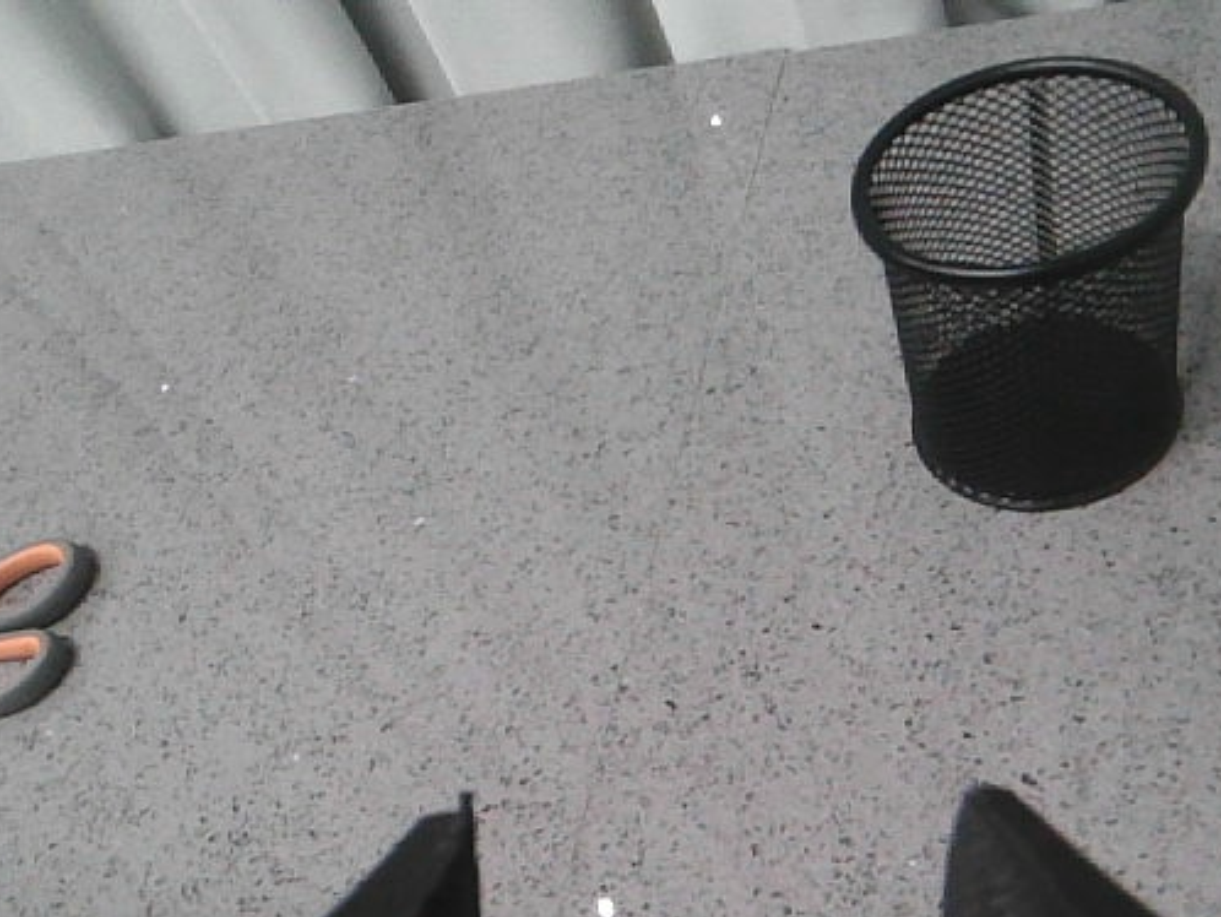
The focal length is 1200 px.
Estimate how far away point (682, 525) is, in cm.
39.7
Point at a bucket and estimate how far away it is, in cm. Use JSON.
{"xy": [1038, 280], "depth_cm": 28.6}
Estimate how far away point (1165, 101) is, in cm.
31.1
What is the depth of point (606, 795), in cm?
34.2
